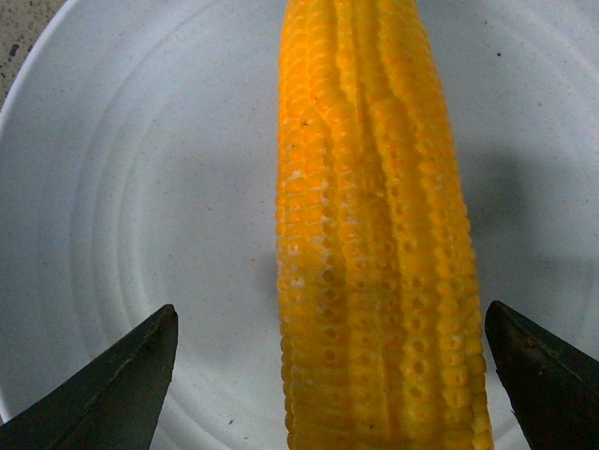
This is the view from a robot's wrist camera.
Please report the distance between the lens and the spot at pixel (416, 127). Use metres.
around 0.084 metres
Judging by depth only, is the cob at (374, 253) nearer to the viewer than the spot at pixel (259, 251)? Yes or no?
yes
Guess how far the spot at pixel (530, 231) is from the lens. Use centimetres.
around 11.9 centimetres
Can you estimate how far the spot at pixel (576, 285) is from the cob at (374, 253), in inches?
around 3.2 inches
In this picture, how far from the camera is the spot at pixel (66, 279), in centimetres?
around 12.3 centimetres
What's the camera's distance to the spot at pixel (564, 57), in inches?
around 4.6 inches
